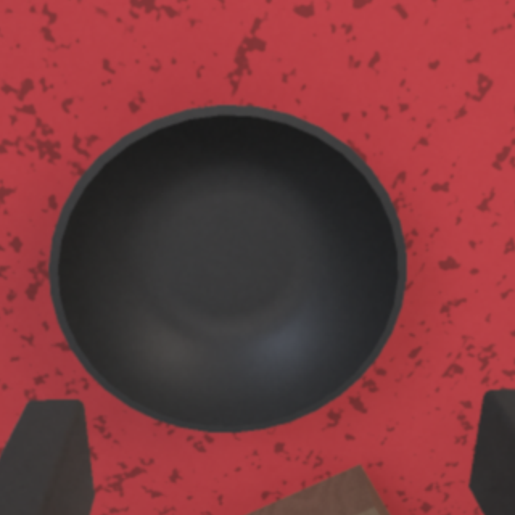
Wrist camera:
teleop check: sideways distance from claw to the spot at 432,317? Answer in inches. 2.8in right
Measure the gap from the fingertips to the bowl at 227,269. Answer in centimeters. 12.4cm
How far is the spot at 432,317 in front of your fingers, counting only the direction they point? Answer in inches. 5.0in
